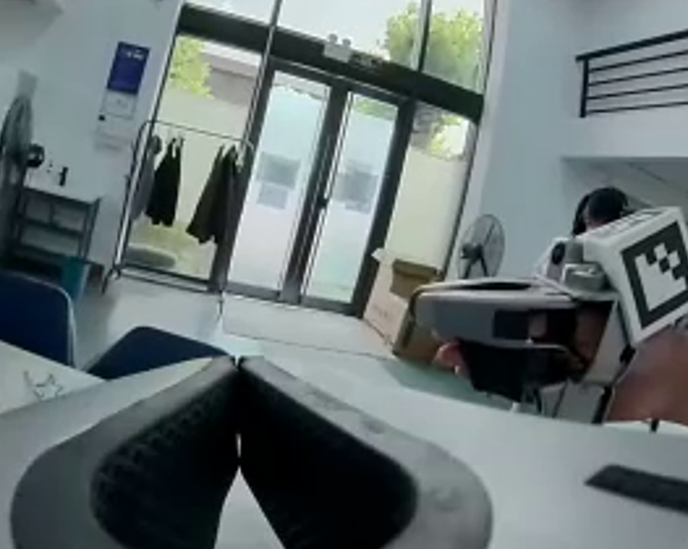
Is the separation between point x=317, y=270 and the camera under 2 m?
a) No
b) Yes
a) No
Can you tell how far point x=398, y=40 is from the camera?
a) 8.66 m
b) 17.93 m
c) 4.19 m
c) 4.19 m
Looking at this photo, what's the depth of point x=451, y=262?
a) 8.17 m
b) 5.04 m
b) 5.04 m
